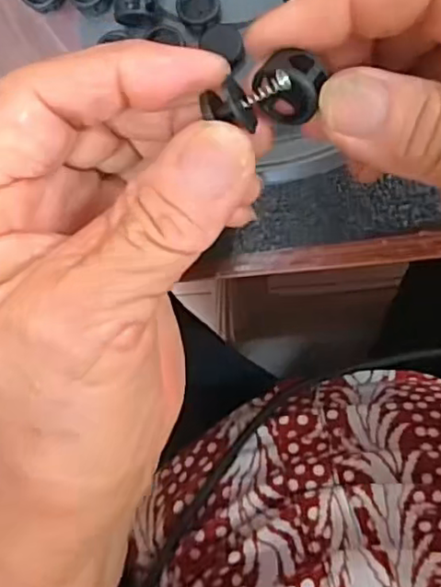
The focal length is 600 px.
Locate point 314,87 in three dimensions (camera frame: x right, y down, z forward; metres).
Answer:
(0.022, -0.048, 0.133)

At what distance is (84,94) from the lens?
130 millimetres

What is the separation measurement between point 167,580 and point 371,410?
123mm

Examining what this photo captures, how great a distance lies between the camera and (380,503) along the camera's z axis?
285mm

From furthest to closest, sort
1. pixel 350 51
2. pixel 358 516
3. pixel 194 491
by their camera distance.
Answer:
pixel 194 491
pixel 358 516
pixel 350 51

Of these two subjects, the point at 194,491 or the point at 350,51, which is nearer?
the point at 350,51

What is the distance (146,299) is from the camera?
0.137 metres

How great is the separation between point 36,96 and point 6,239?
1.24 inches

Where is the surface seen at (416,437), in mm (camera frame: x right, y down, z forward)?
(95, 65, 314)

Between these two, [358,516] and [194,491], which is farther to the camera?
[194,491]

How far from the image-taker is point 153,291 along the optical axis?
0.137m

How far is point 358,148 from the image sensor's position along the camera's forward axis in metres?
0.142

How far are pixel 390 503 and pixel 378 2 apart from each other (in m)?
0.223

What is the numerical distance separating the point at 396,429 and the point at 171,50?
0.243m

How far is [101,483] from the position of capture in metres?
0.150

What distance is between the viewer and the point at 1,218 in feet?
0.426

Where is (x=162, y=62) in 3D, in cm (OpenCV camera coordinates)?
(-1.3, -5.2, 12.7)

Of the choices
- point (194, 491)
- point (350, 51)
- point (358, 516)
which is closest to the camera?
point (350, 51)

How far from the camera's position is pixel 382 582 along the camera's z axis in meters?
0.255

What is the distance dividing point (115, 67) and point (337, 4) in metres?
0.053

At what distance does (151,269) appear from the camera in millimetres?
136
